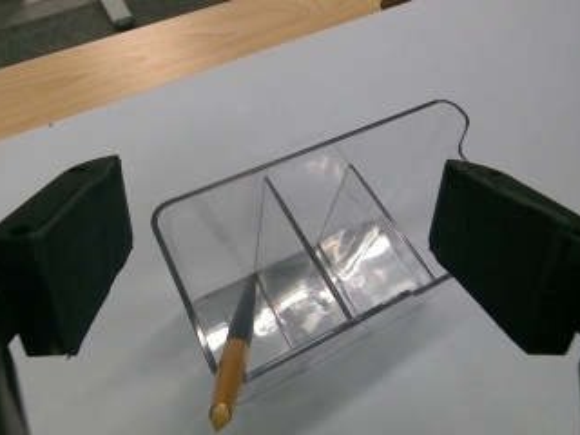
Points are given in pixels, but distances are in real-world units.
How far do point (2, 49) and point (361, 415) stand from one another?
1.42 m

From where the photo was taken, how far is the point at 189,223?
139mm

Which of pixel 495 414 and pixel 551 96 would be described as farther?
pixel 551 96

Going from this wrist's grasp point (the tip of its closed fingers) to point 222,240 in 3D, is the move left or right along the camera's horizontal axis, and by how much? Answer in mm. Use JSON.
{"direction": "left", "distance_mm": 25}

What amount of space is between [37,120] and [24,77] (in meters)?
0.05

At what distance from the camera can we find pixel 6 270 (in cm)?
6.4

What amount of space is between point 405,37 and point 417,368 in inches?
10.63

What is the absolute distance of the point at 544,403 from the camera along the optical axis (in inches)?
8.25

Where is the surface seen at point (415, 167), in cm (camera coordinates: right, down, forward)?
(6.0, -2.4, 19.3)

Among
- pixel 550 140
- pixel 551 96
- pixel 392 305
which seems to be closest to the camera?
pixel 392 305

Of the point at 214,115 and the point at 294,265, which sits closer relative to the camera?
the point at 294,265

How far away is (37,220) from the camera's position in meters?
0.07

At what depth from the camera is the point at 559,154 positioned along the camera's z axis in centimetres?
29.6

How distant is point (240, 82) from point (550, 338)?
267mm

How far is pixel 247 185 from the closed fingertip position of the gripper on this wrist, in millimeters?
34

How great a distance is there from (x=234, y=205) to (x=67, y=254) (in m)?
0.08

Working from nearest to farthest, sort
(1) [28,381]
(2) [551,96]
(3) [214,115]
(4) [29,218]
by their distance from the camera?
1. (4) [29,218]
2. (1) [28,381]
3. (3) [214,115]
4. (2) [551,96]

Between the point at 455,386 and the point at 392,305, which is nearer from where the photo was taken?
the point at 392,305

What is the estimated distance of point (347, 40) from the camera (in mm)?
332

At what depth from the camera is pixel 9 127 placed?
27.7cm

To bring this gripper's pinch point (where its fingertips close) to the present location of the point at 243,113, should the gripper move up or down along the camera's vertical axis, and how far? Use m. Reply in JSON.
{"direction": "up", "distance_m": 0.070}

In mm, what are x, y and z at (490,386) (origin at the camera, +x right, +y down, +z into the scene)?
(103, 87, 210)

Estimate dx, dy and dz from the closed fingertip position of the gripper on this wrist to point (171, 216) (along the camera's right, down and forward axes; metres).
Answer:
(-0.036, 0.004, 0.022)

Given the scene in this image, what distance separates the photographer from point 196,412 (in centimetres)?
18.6

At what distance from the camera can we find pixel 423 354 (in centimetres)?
21.4

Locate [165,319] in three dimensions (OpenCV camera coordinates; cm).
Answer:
(-6.7, 5.5, 20.6)

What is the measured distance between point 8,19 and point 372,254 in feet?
4.86
